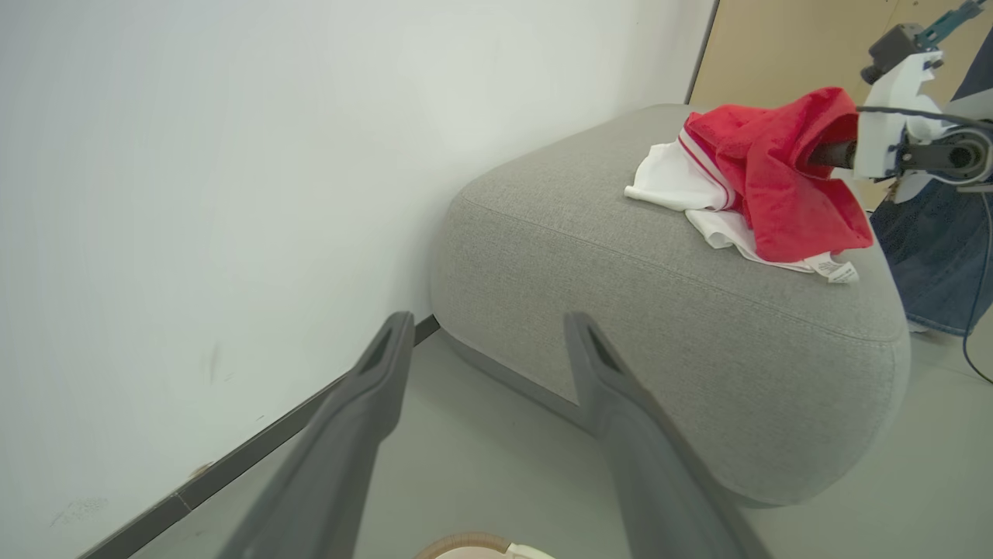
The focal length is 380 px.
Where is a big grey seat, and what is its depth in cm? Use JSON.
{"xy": [621, 294], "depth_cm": 40.0}
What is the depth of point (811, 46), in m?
1.31
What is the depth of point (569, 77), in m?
0.78
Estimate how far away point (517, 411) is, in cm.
61.5
